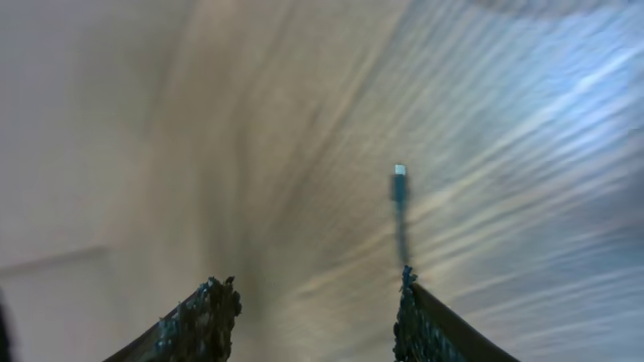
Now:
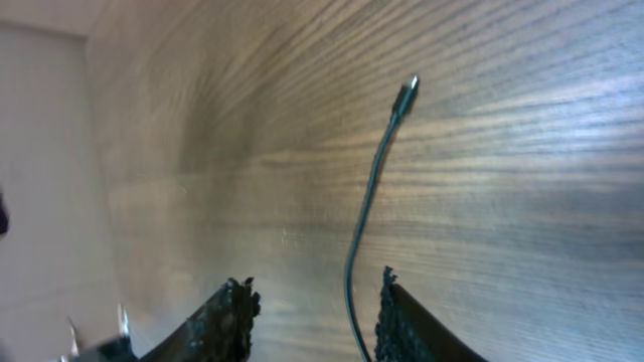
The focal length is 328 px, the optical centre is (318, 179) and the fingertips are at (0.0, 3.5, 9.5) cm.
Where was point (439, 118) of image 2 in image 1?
[434, 188]
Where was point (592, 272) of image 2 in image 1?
out of view
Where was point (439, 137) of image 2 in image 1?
[445, 205]
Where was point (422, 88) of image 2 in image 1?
[410, 171]
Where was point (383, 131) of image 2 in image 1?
[393, 221]
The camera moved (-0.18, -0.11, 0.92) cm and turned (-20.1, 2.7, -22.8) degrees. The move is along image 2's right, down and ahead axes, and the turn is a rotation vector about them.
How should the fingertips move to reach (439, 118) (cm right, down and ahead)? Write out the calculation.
In image 1: (434, 188)
Lens distortion: small
With the camera's turn undone = (434, 188) rotated by (20.1, -2.7, 22.8) degrees = (430, 116)
Disparity in x = 430 - 439 = -9 px, too small to triangulate
Depth ~ 21.9 cm
Right of the camera = (x - centre x) * depth / focal length = (439 - 318) * 21.9 / 328 = 8.1 cm
Down from the camera = (y - centre y) * depth / focal length = (118 - 179) * 21.9 / 328 = -4.1 cm
Offset = (right, down, depth) - fingertips = (8.1, -4.1, 21.9) - (0.0, 3.5, 9.5) = (8.1, -7.6, 12.4) cm
If I closed now, would that point be between the fingertips? no
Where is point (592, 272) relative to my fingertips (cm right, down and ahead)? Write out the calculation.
In image 1: out of view, so can't triangulate
Depth ~ 17.2 cm
Right of the camera = (x - centre x) * depth / focal length = (592 - 318) * 17.2 / 328 = 14.4 cm
Down from the camera = (y - centre y) * depth / focal length = (272 - 179) * 17.2 / 328 = 4.9 cm
Offset = (right, down, depth) - fingertips = (14.4, 4.9, 17.2) - (0.0, 3.5, 9.5) = (14.4, 1.4, 7.7) cm
If I closed now, would that point be between the fingertips? no
